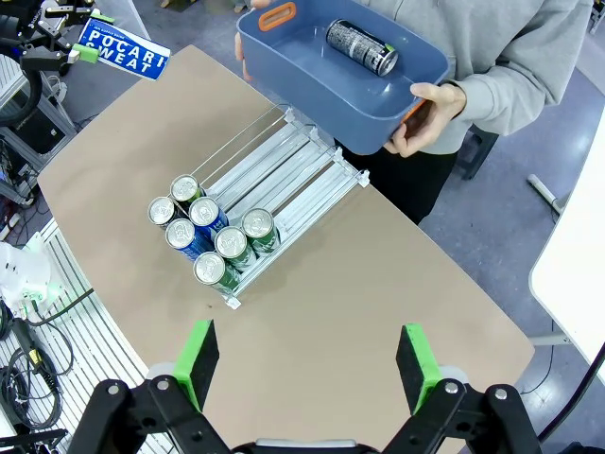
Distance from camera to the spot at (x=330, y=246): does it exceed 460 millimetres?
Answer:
yes
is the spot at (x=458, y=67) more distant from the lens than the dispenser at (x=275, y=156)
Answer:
no
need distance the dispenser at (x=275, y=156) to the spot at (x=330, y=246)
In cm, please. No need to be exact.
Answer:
23 centimetres
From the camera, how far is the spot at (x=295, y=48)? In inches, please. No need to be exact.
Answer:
21 inches
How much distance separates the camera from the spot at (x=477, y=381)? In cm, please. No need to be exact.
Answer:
58 centimetres
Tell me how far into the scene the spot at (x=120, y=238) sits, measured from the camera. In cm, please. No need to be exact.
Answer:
68 centimetres
